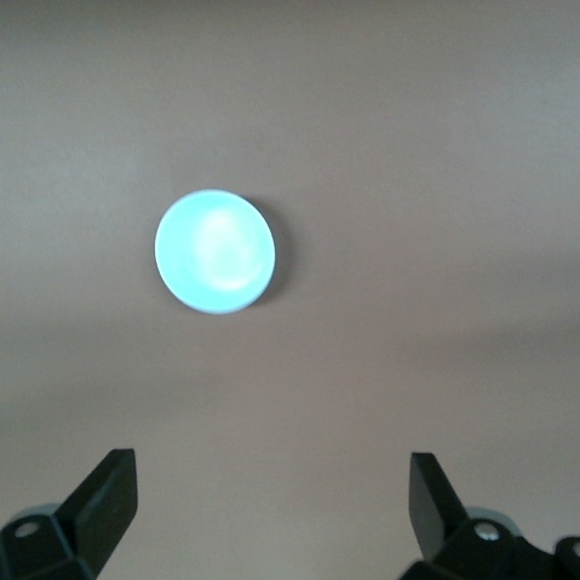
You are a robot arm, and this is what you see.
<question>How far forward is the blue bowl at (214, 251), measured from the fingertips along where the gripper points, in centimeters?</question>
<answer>34.6</answer>
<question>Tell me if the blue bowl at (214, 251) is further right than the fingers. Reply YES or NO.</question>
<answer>NO</answer>
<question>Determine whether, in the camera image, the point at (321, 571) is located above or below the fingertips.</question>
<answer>below</answer>
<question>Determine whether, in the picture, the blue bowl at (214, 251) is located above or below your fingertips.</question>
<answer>above</answer>
